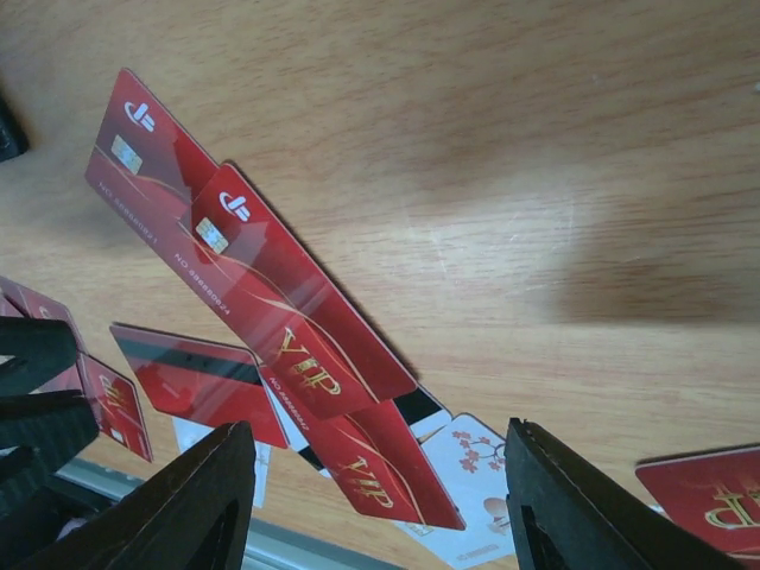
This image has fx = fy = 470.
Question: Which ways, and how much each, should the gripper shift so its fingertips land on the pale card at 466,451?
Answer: right by 28mm, down by 43mm, forward by 40mm

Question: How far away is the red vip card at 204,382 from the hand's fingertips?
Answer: 132mm

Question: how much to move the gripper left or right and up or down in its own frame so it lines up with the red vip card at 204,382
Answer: left by 76mm, down by 56mm

